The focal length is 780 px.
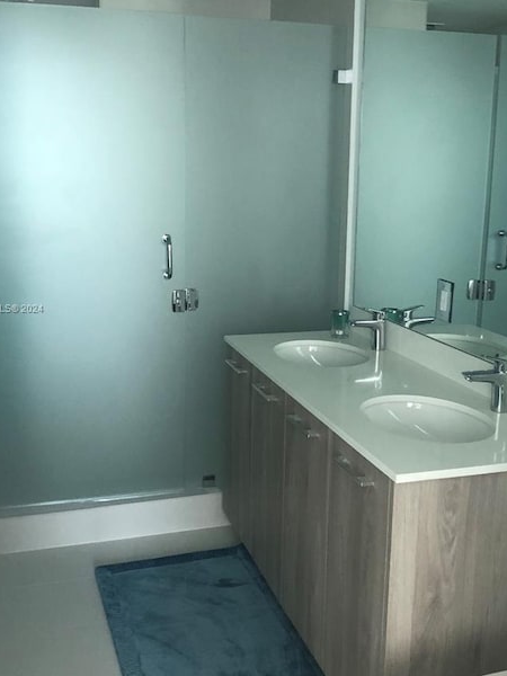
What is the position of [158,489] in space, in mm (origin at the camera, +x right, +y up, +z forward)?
(-406, -646, 3366)

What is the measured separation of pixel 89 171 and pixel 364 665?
203 cm

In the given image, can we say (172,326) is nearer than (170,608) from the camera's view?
No

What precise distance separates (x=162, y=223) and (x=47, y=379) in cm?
78

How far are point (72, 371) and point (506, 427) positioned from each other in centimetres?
179

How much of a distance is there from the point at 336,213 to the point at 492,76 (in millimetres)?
1095

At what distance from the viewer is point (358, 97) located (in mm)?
3053

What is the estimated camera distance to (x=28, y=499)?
321cm

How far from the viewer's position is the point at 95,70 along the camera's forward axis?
9.75ft

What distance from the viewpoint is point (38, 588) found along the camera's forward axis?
2889 millimetres

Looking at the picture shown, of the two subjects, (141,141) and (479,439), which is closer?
(479,439)

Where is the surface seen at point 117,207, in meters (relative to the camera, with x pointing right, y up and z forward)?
(-0.54, 0.52, 3.09)

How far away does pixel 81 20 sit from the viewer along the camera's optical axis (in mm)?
2919

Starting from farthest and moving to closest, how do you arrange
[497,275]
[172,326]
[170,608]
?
[172,326] → [170,608] → [497,275]

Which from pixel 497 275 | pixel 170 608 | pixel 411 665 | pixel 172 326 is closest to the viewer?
pixel 411 665

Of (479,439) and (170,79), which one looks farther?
(170,79)

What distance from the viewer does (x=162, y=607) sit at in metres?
2.76

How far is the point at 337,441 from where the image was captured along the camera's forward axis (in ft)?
6.79

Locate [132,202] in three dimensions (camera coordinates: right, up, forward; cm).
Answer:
(-48, 54, 310)

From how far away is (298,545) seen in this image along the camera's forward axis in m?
2.41

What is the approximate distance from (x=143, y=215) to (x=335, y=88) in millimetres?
943

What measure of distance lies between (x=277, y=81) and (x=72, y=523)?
198 cm

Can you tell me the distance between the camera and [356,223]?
3.11 metres
